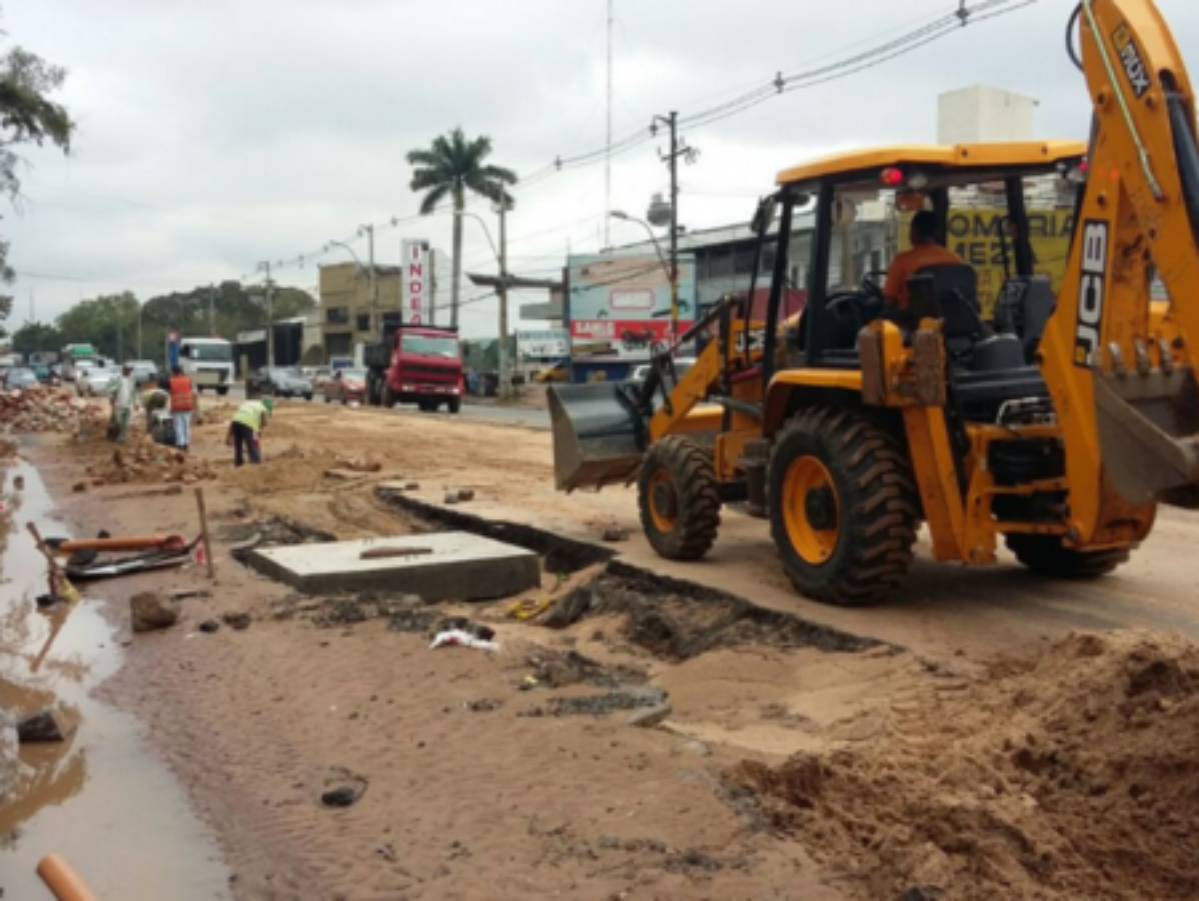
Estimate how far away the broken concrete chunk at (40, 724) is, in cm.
639.8
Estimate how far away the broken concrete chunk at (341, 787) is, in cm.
516.0
